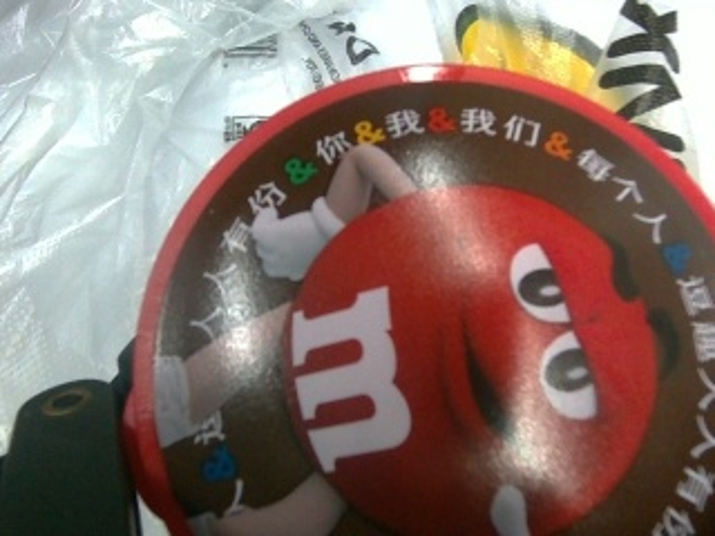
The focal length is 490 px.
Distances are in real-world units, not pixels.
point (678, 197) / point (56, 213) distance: 13 centimeters
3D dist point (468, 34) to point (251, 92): 8 centimeters
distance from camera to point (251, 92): 18 centimeters
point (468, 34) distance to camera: 17 centimeters
